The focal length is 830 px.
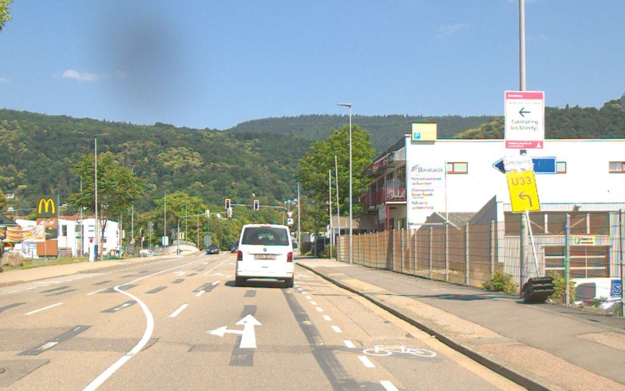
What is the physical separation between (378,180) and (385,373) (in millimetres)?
68792

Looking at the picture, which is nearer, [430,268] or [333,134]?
[430,268]

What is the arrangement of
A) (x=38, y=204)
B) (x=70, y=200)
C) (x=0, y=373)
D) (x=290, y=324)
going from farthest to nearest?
(x=70, y=200)
(x=38, y=204)
(x=290, y=324)
(x=0, y=373)

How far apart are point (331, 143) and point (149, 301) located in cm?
5377

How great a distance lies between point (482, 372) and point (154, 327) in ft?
22.5

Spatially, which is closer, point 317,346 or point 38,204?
point 317,346

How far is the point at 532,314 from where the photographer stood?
1553cm

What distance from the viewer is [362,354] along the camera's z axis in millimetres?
12053

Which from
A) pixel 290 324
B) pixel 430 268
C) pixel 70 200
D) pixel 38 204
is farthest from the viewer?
pixel 70 200

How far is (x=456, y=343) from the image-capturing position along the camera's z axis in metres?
12.7

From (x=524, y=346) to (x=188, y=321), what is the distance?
709 centimetres

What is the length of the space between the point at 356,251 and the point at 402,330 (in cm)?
3420

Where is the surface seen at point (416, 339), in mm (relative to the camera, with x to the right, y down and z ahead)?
(1742, 2298, 13924)

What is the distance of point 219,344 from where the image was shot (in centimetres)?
1296

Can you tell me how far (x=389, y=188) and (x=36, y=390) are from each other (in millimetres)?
65509

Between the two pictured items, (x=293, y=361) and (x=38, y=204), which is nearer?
(x=293, y=361)

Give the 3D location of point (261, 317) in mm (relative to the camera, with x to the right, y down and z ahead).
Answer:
(-1065, 2453, 17518)

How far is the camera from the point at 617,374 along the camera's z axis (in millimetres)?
9386

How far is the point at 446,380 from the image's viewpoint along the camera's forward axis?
9663 millimetres

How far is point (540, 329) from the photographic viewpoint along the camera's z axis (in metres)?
13.5

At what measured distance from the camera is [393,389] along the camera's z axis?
9.02 metres

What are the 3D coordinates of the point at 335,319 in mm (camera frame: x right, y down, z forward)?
(471, 2472, 17427)

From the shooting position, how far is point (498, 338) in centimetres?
1306
